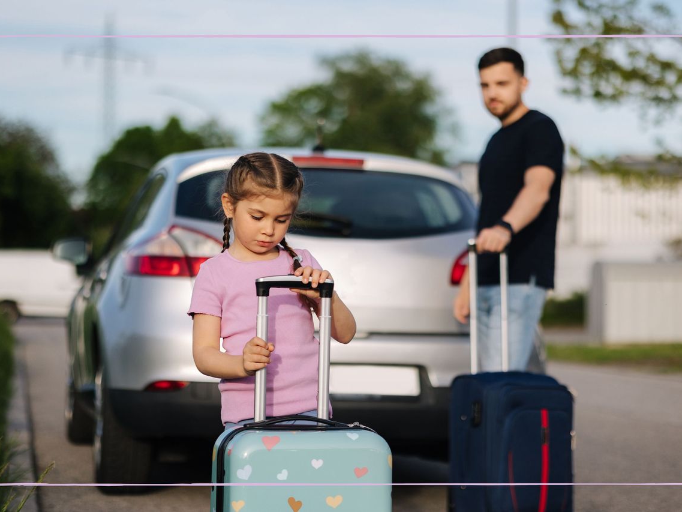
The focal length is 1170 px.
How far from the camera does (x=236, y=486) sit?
2653 mm

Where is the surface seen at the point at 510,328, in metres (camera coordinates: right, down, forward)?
(0.65, 0.28, 4.44)

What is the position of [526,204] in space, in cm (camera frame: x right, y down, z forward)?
(68, -19, 431)

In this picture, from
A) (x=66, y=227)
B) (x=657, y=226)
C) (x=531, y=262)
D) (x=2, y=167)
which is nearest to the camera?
(x=531, y=262)

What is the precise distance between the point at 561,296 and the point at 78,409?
21930 mm

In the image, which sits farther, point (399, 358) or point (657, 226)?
point (657, 226)

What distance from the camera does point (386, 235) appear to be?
4.61 m

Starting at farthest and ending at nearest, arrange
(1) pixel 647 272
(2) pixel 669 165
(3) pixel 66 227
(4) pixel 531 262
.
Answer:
(3) pixel 66 227 > (1) pixel 647 272 > (2) pixel 669 165 > (4) pixel 531 262

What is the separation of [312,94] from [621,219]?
1060 inches

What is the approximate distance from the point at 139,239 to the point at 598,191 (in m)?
25.4

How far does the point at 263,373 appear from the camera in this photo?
2723 millimetres

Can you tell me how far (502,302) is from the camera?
425cm

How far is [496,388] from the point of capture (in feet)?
12.7

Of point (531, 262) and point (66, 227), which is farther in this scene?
point (66, 227)

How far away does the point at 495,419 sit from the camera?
3862 millimetres

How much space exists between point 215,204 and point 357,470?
4.62ft

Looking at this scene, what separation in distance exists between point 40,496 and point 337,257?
188 cm

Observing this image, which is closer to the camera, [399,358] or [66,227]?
[399,358]

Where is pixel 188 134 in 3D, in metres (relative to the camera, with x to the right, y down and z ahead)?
(-5.25, -4.19, 40.17)

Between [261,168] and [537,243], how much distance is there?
73.8 inches

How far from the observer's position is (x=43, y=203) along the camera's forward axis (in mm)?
18587

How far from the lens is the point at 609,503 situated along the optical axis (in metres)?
5.31

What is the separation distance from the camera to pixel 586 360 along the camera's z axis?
15010mm
